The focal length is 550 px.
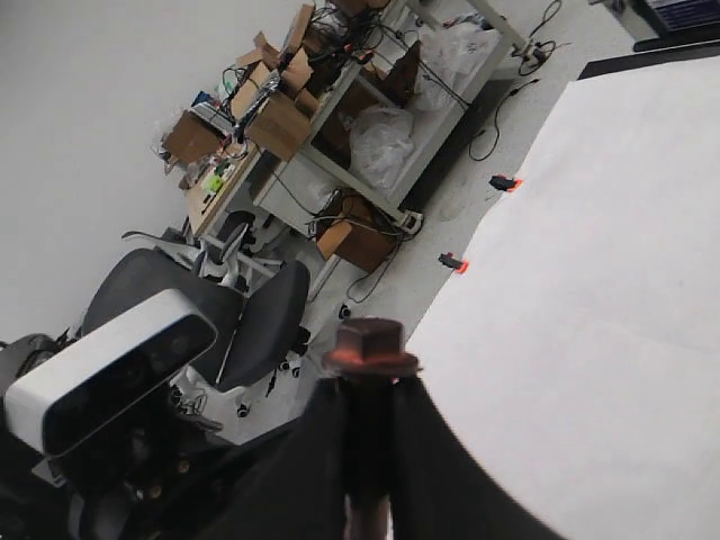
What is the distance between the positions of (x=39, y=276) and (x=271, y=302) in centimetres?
223.3

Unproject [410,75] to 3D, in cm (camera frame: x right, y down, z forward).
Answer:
(26.1, -98.7, 320.8)

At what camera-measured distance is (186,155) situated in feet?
12.859

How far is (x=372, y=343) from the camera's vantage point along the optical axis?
10.5 cm

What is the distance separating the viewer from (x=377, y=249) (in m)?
2.889

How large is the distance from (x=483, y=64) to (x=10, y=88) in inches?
114.89

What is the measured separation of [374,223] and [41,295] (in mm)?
2488

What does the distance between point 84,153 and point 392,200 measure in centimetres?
222.7

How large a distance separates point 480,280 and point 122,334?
0.549 meters

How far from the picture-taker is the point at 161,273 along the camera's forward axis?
258.9cm

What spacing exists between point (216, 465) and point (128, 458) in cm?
3.4

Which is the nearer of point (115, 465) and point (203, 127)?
point (115, 465)

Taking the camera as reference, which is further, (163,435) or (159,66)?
(159,66)

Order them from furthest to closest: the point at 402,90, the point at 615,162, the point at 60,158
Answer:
the point at 60,158 → the point at 402,90 → the point at 615,162

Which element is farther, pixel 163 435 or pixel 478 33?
pixel 478 33

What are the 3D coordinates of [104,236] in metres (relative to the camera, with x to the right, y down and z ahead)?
(-1.826, -0.068, 3.897)

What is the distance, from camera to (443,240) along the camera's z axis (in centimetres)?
253.0

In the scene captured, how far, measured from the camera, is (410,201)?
3035 mm

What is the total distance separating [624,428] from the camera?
1.395ft

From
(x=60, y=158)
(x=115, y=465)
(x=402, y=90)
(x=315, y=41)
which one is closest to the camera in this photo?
(x=115, y=465)

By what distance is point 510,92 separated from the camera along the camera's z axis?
2.797m

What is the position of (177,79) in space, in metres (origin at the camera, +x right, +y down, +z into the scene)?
(-1.281, -1.140, 3.795)

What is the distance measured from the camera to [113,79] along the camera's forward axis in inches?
144.91
